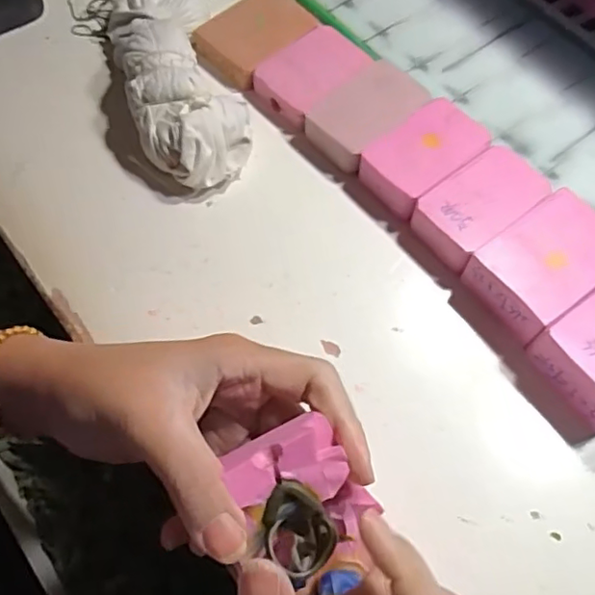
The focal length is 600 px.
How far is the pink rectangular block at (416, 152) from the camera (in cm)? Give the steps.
Edge pixels: (375, 195), (465, 113)
Actual span ≈ 7.3 cm
Span in the image = √((465 − 375)² + (195 − 113)²) = 122 px
Distance = focal length × actual span ÷ span in the image = 600 × 7.3 ÷ 122 = 35.9 cm
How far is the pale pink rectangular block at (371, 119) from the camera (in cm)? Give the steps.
Edge pixels: (320, 151), (404, 72)
Actual span ≈ 7.2 cm
Span in the image = √((404 − 320)² + (151 − 72)²) = 115 px
Distance = focal length × actual span ÷ span in the image = 600 × 7.2 ÷ 115 = 37.6 cm
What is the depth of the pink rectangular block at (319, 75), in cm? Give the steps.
Edge pixels: (270, 106), (344, 36)
Actual span ≈ 6.7 cm
Span in the image = √((344 − 270)² + (106 − 36)²) = 102 px
Distance = focal length × actual span ÷ span in the image = 600 × 6.7 ÷ 102 = 39.4 cm
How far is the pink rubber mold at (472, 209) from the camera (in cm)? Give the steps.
Edge pixels: (428, 246), (526, 161)
Actual span ≈ 7.4 cm
Span in the image = √((526 − 428)² + (246 − 161)²) = 130 px
Distance = focal length × actual span ÷ span in the image = 600 × 7.4 ÷ 130 = 34.2 cm
